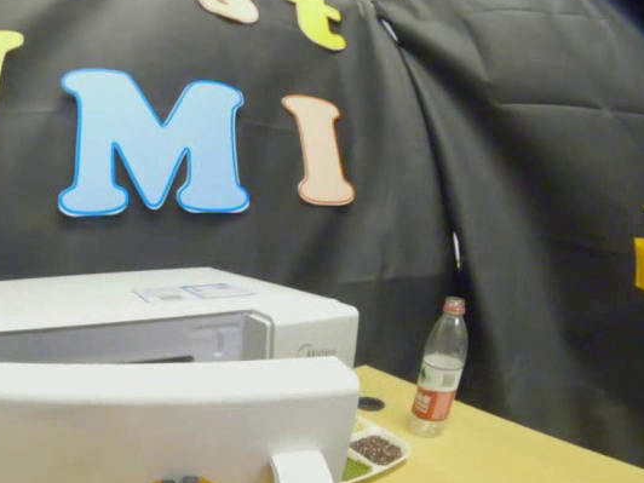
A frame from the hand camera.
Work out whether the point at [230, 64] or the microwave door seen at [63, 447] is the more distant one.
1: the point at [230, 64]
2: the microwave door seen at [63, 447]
1
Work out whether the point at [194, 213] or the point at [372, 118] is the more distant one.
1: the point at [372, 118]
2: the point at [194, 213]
1
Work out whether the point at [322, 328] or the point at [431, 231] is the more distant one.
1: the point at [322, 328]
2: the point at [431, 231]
2
